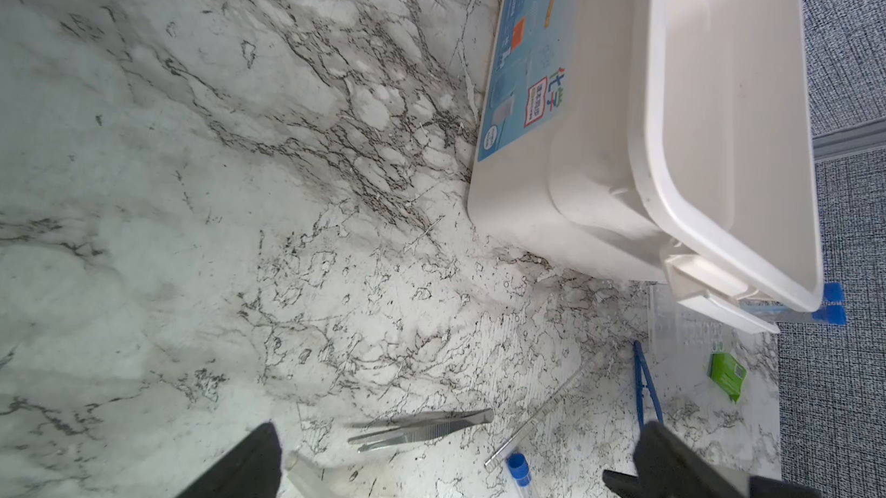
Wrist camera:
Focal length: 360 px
If a detector's box slid from the metal tweezers at (436,427) onto the blue tweezers at (638,353) by mistake, did it slide left or right?
(A) left
(B) right
Answer:
B
In a sideways sweep starting at the far right edge of the camera view, does the gripper line up with the blue tweezers at (638,353) after or before its current spot?
(A) before
(B) after
Answer:
A
Is it correct to say that the metal tweezers at (436,427) sits nearer to the camera than the blue tweezers at (638,353)?
(A) yes
(B) no
Answer:
A
